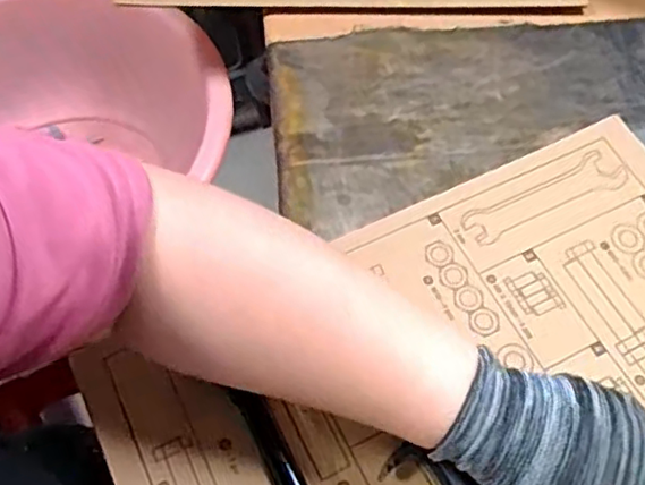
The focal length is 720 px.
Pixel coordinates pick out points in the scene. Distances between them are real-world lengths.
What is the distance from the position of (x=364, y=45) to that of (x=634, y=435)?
0.361m

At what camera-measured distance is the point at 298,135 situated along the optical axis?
0.515 metres

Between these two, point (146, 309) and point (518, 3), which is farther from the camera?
point (518, 3)

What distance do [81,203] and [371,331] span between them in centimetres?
12.8

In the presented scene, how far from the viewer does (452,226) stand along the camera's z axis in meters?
0.445

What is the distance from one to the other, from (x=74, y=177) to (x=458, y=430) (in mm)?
189

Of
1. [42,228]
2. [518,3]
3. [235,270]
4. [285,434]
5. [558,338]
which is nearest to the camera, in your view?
[42,228]

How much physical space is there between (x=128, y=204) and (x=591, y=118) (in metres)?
0.365

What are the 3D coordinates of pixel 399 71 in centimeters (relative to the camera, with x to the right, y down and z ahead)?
(5.9, -13.1, 54.9)

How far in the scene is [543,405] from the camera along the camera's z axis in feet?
1.051

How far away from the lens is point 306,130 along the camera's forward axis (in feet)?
1.693

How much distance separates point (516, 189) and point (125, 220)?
26.8cm

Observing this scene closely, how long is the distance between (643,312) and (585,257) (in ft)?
0.147

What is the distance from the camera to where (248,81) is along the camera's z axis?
1372 mm

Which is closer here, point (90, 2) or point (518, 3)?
point (518, 3)

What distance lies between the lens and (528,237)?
1.460 ft

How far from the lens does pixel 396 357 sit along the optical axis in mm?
310

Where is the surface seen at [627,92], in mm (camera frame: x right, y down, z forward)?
(229, -113, 538)

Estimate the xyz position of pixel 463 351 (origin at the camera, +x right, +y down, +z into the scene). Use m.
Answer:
(0.062, 0.048, 0.320)

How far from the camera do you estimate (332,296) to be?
30.6cm

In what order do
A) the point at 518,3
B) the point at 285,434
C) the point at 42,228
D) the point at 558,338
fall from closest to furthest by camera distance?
the point at 42,228
the point at 285,434
the point at 558,338
the point at 518,3

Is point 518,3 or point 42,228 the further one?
point 518,3

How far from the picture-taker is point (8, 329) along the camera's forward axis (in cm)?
25.0
